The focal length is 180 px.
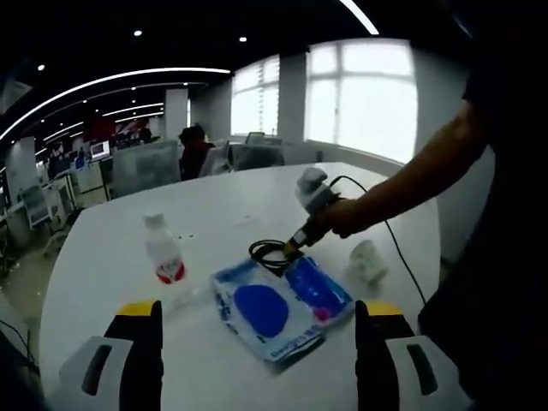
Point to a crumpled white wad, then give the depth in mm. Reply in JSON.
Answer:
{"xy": [368, 262], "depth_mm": 344}

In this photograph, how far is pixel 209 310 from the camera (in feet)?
0.912

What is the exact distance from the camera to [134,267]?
0.345 meters

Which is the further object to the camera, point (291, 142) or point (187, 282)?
point (291, 142)

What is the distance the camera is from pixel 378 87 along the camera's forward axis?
1.592 meters

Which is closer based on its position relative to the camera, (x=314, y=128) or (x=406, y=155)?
(x=406, y=155)

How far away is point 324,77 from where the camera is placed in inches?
85.18

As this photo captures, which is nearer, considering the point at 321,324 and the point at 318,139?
the point at 321,324

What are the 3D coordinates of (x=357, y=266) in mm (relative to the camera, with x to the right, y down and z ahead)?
(213, 118, 376)

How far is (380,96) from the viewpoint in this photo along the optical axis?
1.622 m

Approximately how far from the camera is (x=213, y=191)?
0.802m

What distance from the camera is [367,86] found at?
5.569 ft

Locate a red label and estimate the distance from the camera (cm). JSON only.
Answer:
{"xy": [179, 273], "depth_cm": 24.9}

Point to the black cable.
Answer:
(270, 254)

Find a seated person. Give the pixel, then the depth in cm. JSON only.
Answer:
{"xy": [193, 145], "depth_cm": 161.3}

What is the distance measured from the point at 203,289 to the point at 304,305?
0.629 ft

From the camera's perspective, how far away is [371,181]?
3.519 ft

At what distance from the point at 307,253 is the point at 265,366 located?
28.3cm

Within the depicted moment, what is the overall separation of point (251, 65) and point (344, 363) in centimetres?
502.9

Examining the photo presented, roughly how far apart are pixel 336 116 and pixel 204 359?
9.695 feet

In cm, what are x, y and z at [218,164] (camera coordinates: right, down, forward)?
(-48.3, -52.1, 175.2)
